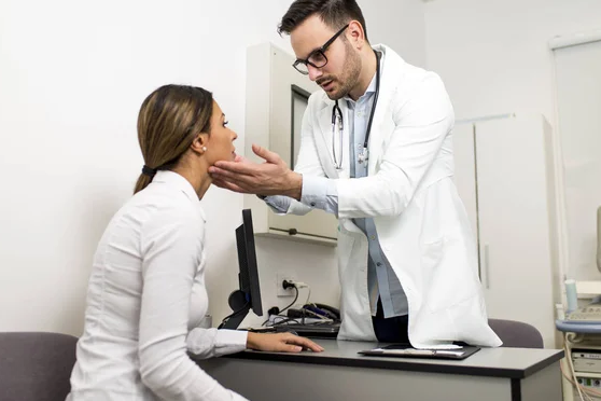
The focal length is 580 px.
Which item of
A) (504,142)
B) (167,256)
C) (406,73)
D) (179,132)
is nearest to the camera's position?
(167,256)

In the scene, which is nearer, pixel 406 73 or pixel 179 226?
pixel 179 226

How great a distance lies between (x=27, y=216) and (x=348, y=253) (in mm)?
839

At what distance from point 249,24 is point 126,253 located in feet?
4.58

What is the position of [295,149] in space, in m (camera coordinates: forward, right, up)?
(2.30, -0.02, 0.20)

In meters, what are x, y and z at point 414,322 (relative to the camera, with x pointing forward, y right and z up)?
(1.44, 0.28, -0.30)

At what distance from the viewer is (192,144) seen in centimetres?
129

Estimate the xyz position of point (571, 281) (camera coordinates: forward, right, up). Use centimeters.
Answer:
(296, 137, -41)

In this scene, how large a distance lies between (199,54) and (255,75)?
27 centimetres

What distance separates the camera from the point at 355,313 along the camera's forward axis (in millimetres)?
1613

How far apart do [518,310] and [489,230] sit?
473 mm

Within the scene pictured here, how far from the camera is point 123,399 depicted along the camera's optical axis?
3.41 ft

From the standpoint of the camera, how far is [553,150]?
3.61 m

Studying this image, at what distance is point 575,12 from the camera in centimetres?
365

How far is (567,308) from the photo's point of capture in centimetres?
305

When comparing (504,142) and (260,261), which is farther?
(504,142)

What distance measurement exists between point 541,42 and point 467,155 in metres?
0.95

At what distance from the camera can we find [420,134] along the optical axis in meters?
1.51

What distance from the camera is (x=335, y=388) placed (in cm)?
127

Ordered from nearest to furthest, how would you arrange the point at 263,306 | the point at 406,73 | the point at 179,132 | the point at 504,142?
the point at 179,132, the point at 406,73, the point at 263,306, the point at 504,142

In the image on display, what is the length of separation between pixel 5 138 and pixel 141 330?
60cm

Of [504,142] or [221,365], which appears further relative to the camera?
[504,142]

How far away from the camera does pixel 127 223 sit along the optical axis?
3.54 ft
